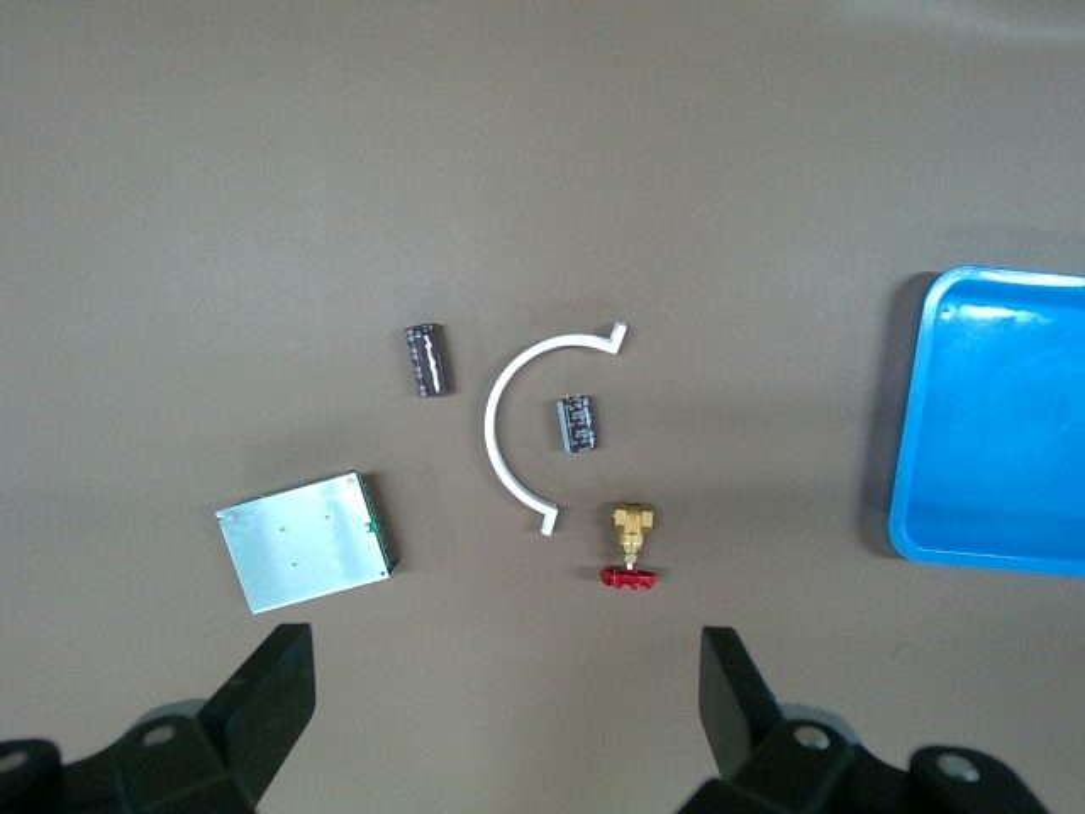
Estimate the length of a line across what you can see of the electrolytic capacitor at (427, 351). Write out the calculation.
Real span ≈ 6.3 cm
Edges: (422, 324), (436, 395)
Span in pixels = √((436 − 422)² + (395 − 324)²) = 72 px
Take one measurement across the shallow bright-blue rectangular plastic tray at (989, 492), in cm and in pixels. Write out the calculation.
Real span ≈ 26.1 cm
Edges: (985, 567), (1012, 272)
Span in pixels = √((1012 − 985)² + (567 − 272)²) = 296 px
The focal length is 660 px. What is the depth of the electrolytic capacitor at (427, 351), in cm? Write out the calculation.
Depth = focal length × real span / span in pixels = 660 × 6.3 / 72 = 57.8 cm
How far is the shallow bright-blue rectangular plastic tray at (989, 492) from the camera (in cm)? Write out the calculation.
Depth = focal length × real span / span in pixels = 660 × 26.1 / 296 = 58.2 cm
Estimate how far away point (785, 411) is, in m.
0.599
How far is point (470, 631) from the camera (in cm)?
62.4
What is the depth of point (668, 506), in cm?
61.0
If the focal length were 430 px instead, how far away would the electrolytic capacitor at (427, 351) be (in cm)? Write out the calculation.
Depth = focal length × real span / span in pixels = 430 × 6.3 / 72 = 37.6 cm
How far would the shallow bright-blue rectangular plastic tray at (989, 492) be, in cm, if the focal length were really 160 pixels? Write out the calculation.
Depth = focal length × real span / span in pixels = 160 × 26.1 / 296 = 14.1 cm
